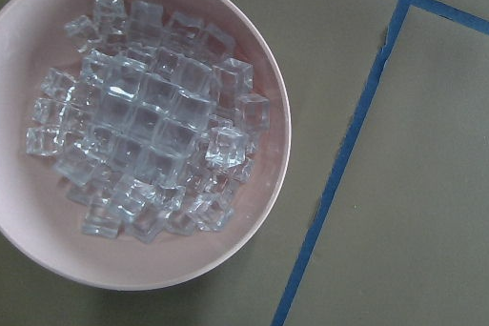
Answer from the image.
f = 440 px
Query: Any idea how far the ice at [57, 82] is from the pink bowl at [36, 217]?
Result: Looks like 9.7 cm.
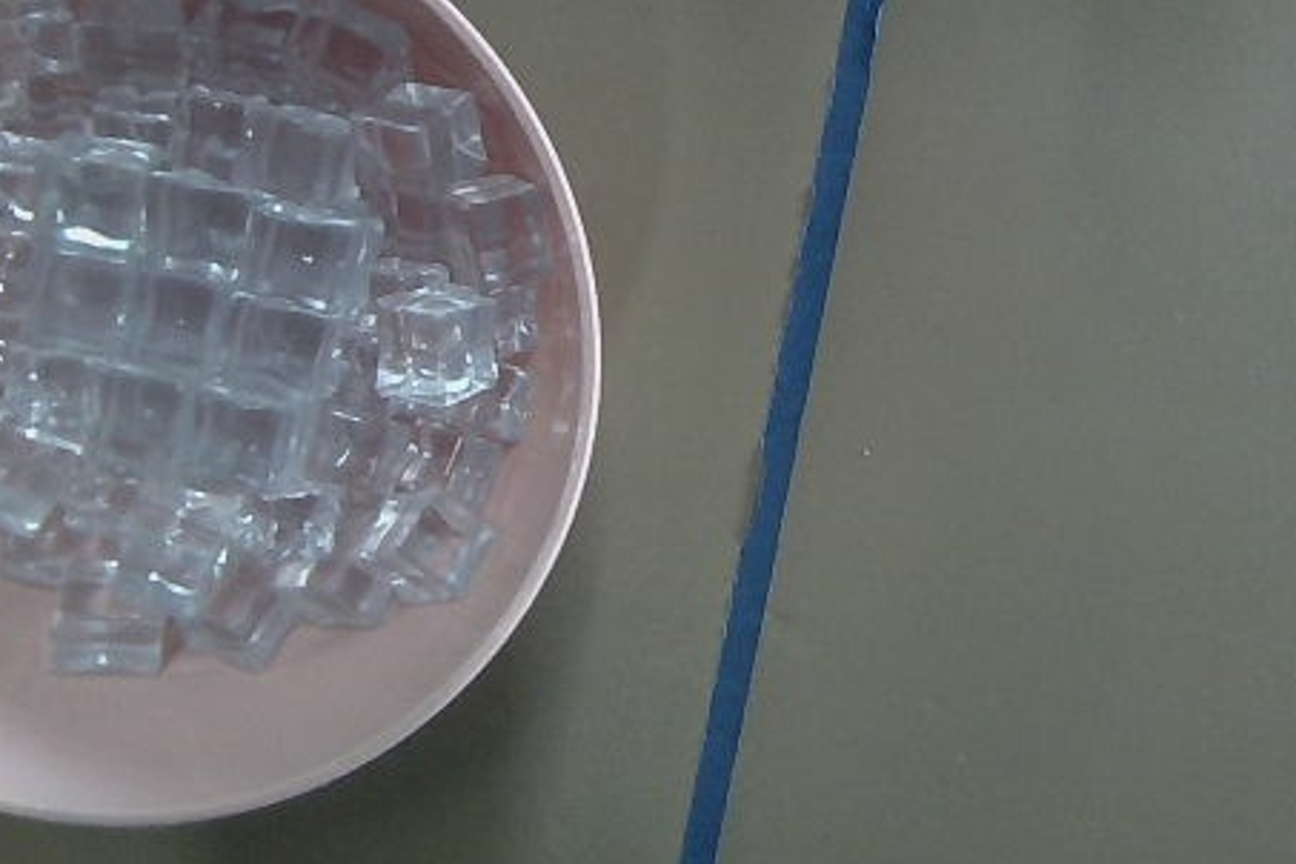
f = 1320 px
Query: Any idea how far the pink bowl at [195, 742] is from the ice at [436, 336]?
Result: Looks like 10.8 cm.
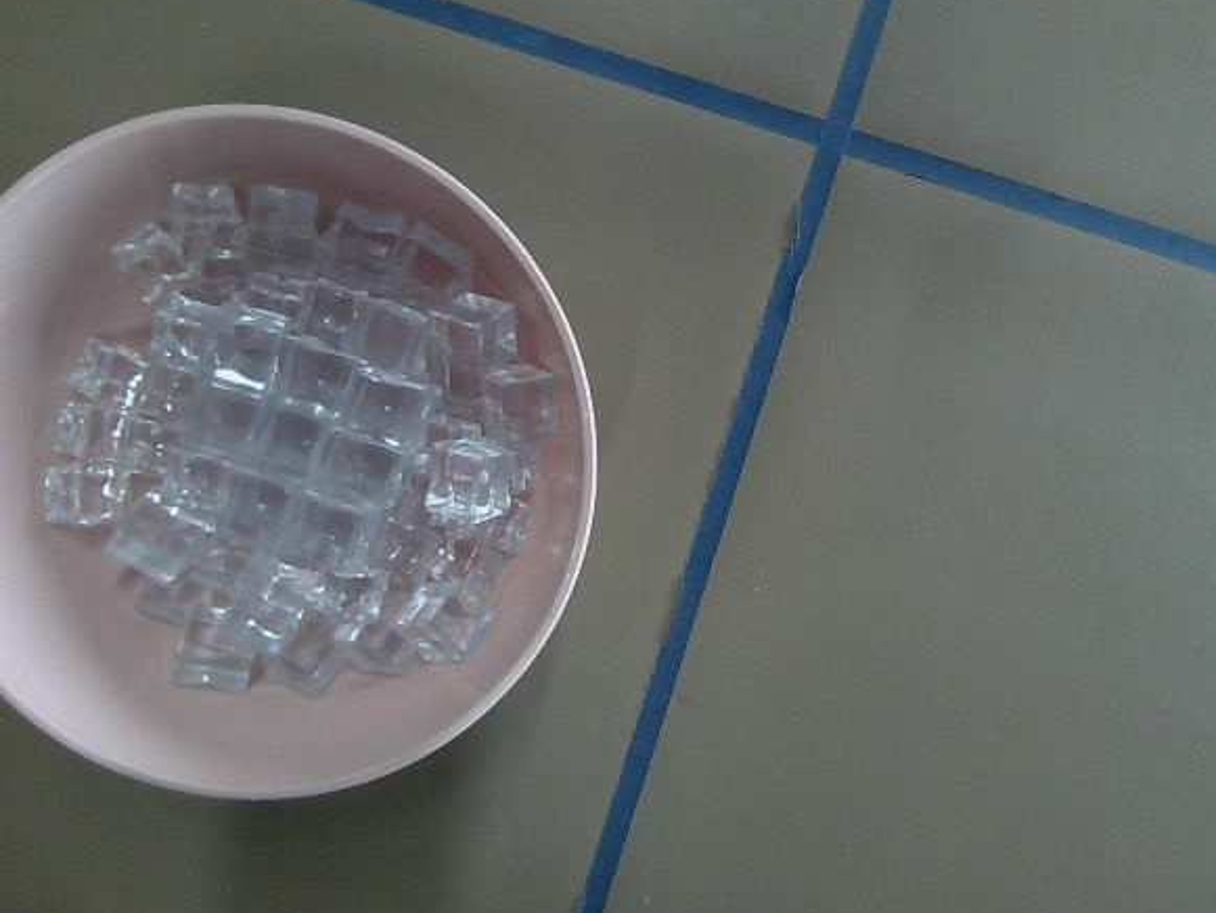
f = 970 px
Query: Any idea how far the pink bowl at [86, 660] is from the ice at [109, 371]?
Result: Looks like 9.7 cm.
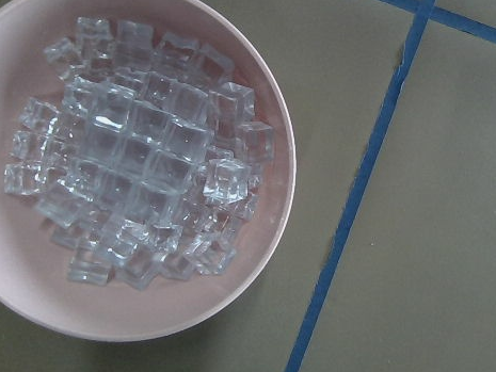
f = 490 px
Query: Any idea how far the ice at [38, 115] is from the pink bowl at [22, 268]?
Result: Looks like 9.8 cm.
